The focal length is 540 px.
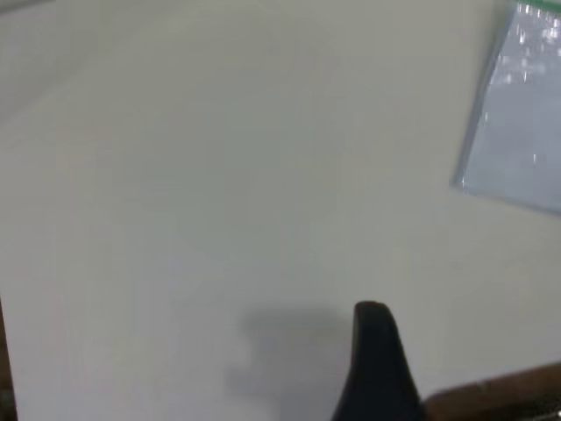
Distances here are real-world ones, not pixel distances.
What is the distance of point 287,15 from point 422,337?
0.399 metres

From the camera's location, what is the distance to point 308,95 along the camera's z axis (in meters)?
0.628

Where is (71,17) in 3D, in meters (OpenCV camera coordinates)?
(-0.256, -0.238, 0.647)

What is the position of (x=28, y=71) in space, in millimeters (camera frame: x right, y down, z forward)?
(-305, -173, 642)

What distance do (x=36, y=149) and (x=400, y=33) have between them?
445 millimetres

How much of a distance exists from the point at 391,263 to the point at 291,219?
4.76 inches

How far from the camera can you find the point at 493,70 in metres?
0.607

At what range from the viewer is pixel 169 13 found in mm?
644

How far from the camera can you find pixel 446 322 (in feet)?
1.889

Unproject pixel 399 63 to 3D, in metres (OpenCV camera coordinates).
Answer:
(0.130, -0.177, 0.623)

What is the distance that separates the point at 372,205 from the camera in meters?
0.603

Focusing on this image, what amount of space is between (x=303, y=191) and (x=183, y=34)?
237mm

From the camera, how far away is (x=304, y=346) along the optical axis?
0.580m

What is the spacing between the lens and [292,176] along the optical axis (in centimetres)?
61.5

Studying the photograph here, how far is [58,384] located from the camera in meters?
0.588

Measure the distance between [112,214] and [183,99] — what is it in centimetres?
15.7

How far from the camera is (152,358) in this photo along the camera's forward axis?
58.6cm

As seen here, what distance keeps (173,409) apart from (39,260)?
22.6 centimetres
